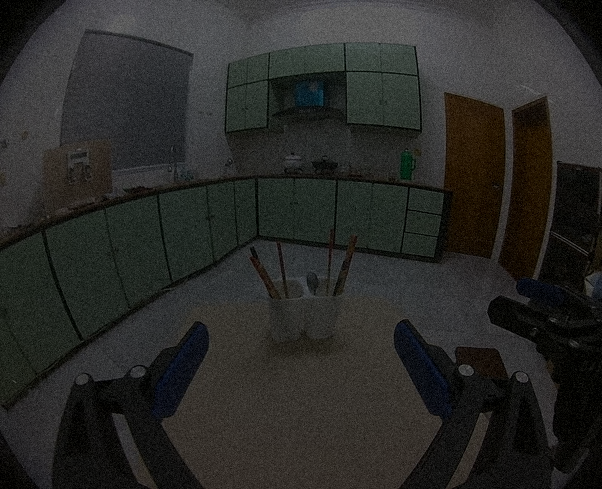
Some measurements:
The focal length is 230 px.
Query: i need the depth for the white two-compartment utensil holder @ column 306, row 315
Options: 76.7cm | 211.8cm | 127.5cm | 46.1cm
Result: 46.1cm
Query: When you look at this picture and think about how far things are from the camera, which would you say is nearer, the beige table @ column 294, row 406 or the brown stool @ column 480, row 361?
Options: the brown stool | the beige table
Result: the beige table
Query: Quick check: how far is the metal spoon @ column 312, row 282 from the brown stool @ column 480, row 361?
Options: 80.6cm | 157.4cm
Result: 80.6cm
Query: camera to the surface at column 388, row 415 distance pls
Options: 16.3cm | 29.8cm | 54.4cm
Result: 29.8cm
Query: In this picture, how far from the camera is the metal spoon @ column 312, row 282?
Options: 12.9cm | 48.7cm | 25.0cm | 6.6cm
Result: 48.7cm
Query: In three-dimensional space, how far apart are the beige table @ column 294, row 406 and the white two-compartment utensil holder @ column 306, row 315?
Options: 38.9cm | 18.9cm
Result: 18.9cm
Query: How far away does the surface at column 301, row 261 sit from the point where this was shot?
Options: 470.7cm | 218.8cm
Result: 218.8cm
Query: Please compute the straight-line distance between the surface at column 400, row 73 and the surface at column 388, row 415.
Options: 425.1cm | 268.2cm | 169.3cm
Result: 268.2cm
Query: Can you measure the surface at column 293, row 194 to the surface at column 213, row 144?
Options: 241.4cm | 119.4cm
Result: 119.4cm
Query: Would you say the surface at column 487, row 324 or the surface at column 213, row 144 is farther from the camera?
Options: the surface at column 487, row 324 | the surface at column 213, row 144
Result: the surface at column 213, row 144
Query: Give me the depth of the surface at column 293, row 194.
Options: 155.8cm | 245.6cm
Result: 245.6cm
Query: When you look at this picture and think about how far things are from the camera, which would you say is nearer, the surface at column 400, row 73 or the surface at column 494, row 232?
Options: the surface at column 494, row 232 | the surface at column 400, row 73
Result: the surface at column 400, row 73
